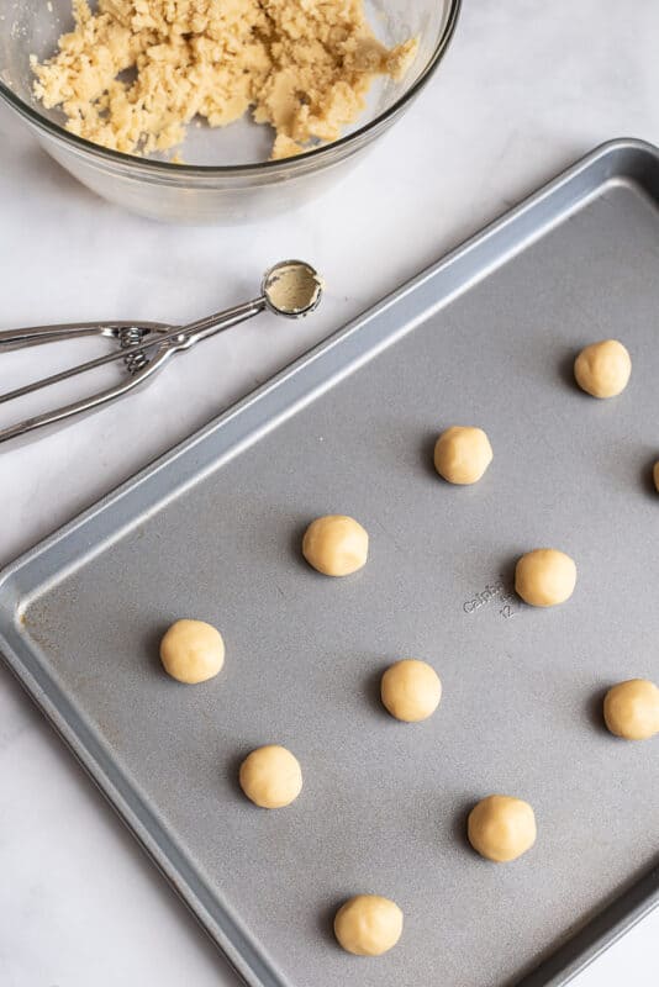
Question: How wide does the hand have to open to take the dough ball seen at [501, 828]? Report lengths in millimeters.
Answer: 32

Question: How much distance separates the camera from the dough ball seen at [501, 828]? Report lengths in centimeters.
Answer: 77.4

